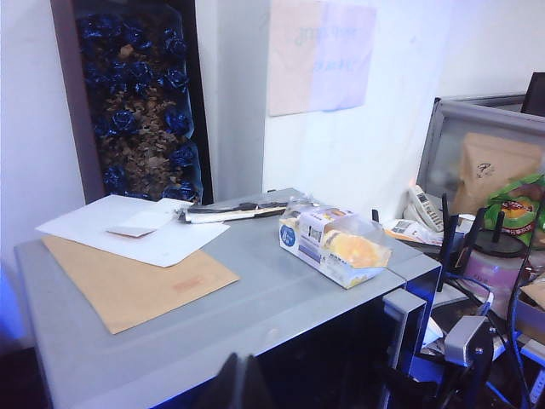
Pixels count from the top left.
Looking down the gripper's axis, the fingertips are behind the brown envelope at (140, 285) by 10 in.
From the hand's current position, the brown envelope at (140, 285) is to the left.
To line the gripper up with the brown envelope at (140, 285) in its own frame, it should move 6 in to the left and 8 in down.
